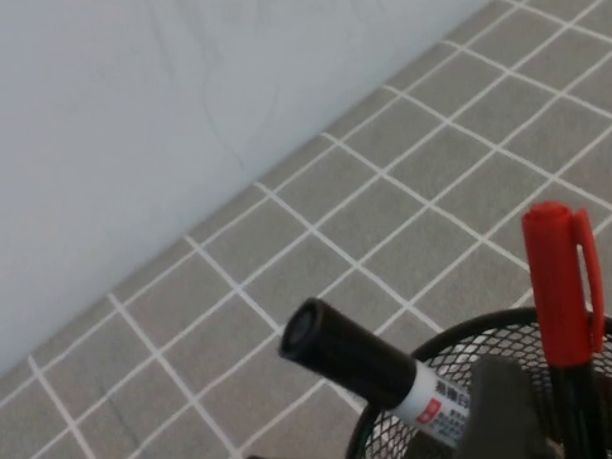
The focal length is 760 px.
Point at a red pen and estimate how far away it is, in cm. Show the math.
Pixel: (557, 231)
Endpoints: (546, 359), (601, 350)
Apparent span = √((601 - 546)² + (359 - 350)²) = 56 px
Physical span ≈ 1.3 cm
Distance = focal length × physical span / apparent span = 760 × 1.3 / 56 = 17.6 cm
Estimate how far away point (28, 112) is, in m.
0.338
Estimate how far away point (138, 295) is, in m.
0.394
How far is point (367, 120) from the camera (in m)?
0.435
